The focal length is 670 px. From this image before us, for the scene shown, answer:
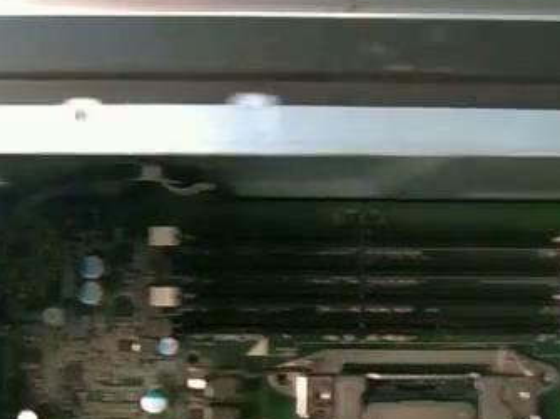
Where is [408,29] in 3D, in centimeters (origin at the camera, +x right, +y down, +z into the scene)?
(1.7, -2.4, 9.0)

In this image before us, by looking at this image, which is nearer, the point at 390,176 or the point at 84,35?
the point at 84,35

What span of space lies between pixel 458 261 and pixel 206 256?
0.090 meters

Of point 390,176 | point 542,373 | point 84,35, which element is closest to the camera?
point 84,35

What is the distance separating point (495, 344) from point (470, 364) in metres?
0.012

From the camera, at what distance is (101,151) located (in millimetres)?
89

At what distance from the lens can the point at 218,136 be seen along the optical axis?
0.295 feet

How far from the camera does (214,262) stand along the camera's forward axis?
0.235 m

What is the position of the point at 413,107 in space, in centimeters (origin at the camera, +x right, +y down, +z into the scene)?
(1.8, -1.4, 9.1)

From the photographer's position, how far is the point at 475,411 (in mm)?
229

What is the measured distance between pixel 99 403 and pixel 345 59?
18.1 cm

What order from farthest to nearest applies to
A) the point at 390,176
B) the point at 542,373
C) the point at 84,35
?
the point at 542,373 → the point at 390,176 → the point at 84,35

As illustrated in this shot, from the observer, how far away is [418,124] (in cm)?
9.1

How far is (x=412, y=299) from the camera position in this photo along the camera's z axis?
23.6 cm

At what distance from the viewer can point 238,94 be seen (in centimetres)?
9.0

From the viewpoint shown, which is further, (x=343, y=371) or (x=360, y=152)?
(x=343, y=371)

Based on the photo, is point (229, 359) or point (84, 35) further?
point (229, 359)

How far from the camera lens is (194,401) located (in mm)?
231

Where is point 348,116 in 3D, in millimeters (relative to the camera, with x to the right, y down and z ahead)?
(9, -13, 91)

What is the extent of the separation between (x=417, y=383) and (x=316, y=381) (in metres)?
0.036

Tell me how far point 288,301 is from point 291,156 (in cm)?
15.0

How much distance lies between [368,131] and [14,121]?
1.88 inches

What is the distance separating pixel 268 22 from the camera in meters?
0.090
